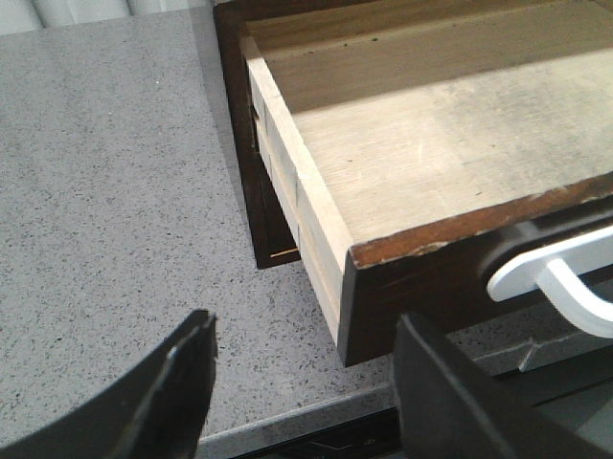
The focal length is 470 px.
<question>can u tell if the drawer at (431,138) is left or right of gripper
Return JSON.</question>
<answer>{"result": "right"}</answer>
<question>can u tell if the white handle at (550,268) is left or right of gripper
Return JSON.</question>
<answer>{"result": "right"}</answer>
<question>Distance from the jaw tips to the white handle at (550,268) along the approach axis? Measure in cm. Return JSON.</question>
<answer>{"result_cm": 5.6}</answer>
